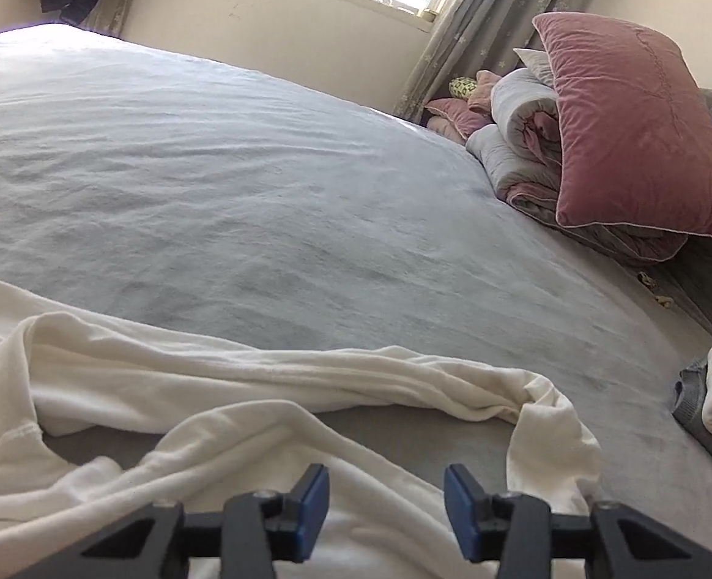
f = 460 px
The depth of the surface at x=156, y=537 is 7 cm.
Ranking the surface at x=574, y=101 and the surface at x=84, y=299 by depth, the farther comes out as the surface at x=574, y=101.
The photo places the surface at x=451, y=558 at a depth of 16 cm.
The distance of the surface at x=451, y=558 from the surface at x=156, y=537 is about 13 cm.
From the viewpoint of this photo, the surface at x=259, y=527 is 8 cm away.
Along the camera's viewing axis, the surface at x=607, y=491 is 24 cm out.
The surface at x=578, y=73 has a depth from the camera of 80 cm.
Between the surface at x=607, y=491 and the surface at x=578, y=73, the distance is 87 cm.
